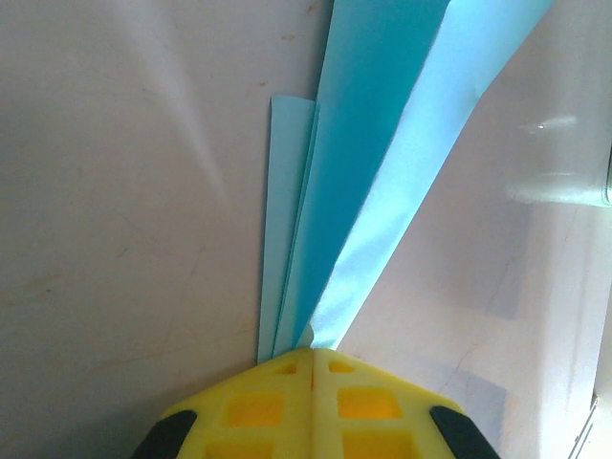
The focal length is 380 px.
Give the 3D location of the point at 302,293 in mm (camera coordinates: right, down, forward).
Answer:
(-1, 14, 85)

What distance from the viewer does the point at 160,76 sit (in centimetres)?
6.2

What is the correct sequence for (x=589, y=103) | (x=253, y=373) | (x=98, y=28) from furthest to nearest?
(x=589, y=103)
(x=253, y=373)
(x=98, y=28)

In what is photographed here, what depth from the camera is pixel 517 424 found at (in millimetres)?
254

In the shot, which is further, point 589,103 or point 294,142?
point 589,103

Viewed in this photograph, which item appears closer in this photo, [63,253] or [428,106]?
[63,253]

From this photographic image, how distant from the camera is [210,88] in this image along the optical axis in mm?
68

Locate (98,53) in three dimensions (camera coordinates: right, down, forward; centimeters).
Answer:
(-3.1, -2.6, 5.5)

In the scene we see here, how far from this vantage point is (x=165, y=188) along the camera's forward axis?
0.065m

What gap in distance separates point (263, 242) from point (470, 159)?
10.3cm

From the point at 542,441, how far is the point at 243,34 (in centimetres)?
39.2

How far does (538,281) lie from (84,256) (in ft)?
0.863

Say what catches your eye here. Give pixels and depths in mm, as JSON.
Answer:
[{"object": "paper plane", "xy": [354, 191], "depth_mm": 79}]

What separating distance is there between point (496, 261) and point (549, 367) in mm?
181

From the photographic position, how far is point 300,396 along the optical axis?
0.222 ft

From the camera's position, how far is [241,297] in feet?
0.261

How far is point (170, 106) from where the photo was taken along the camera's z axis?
0.064m

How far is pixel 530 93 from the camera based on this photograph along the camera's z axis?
0.184 metres
